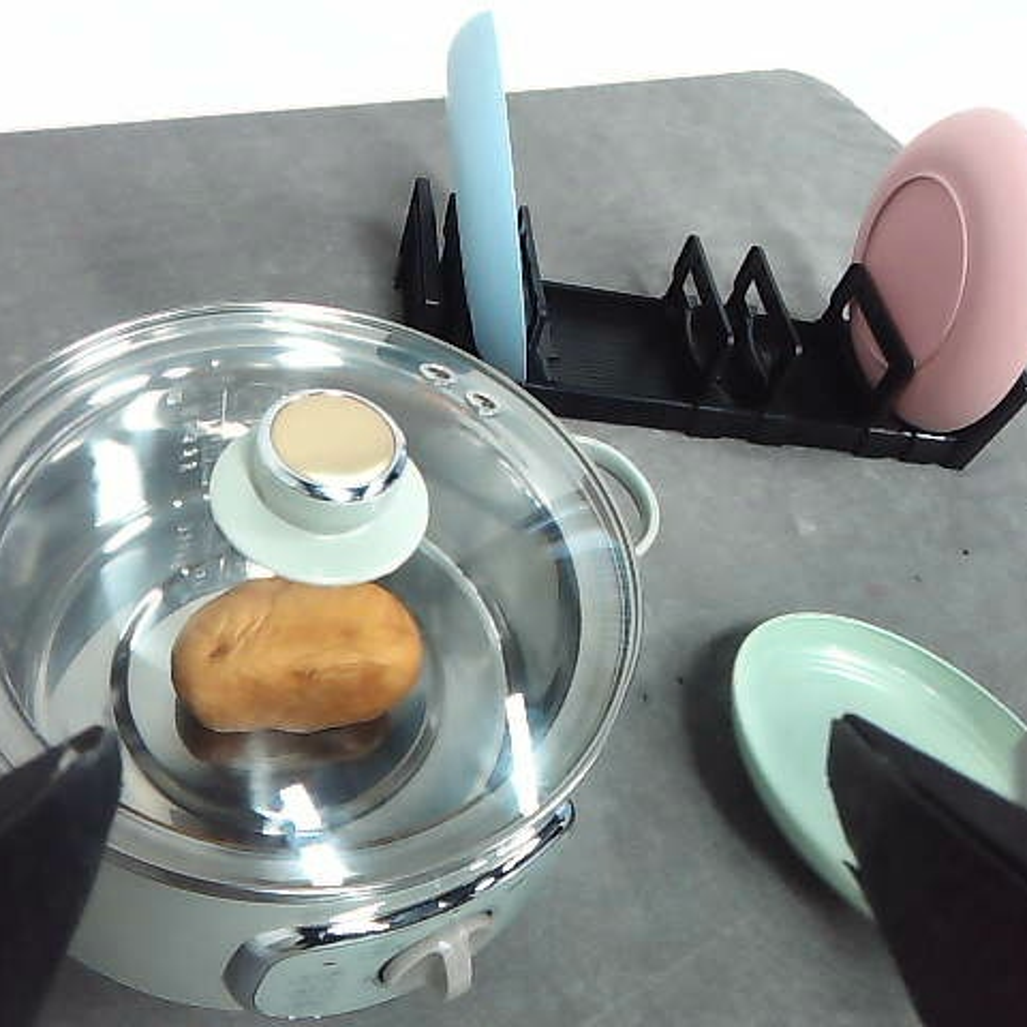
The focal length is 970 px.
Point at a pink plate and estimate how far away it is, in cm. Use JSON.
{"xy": [963, 268], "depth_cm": 56.6}
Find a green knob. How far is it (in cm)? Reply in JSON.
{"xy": [328, 454], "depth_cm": 29.5}
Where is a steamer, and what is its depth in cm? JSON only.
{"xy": [587, 707], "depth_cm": 33.3}
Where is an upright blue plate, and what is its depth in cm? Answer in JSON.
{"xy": [484, 193], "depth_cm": 46.9}
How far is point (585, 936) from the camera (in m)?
0.420
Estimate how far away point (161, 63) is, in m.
0.687
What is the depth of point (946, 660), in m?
0.576
